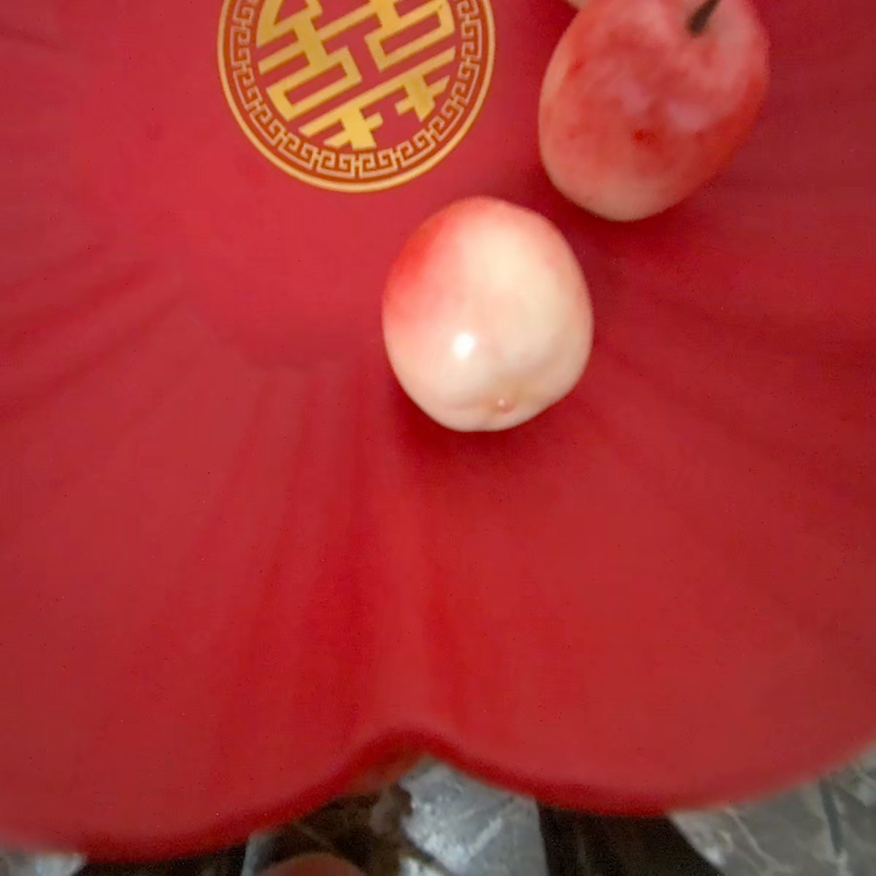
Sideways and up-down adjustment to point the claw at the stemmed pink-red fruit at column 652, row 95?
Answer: 3.9 cm right; 9.8 cm up.
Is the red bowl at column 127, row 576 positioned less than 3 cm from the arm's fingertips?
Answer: No.
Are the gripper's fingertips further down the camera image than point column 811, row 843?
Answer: No.
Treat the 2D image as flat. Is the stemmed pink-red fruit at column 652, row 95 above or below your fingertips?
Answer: Above.
